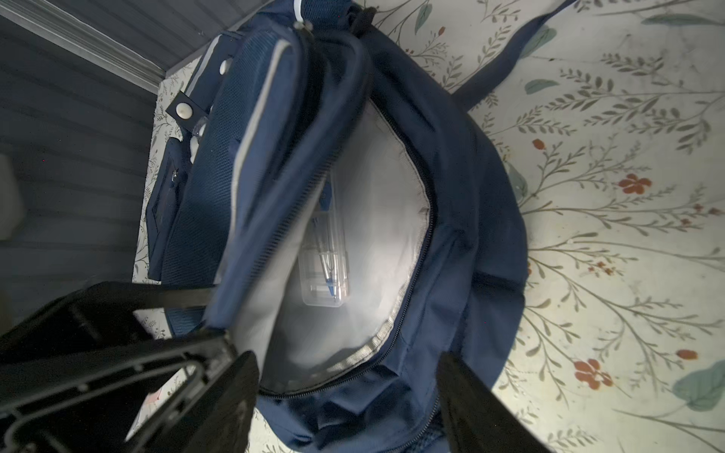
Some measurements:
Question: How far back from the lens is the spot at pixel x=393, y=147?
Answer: 19.0 centimetres from the camera.

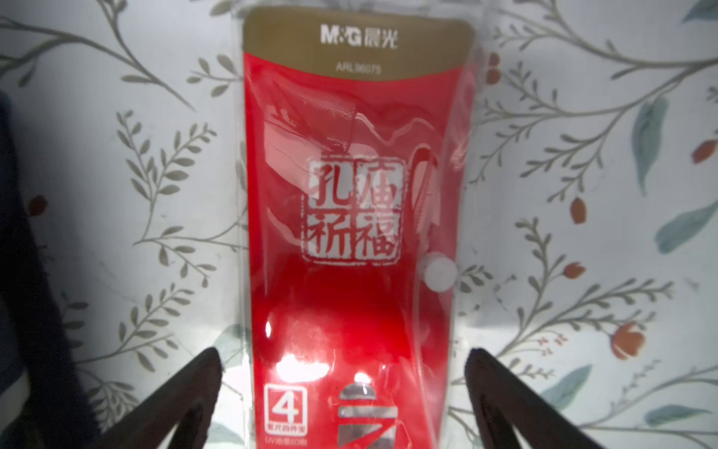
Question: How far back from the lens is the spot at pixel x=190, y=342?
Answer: 10.6 centimetres from the camera.

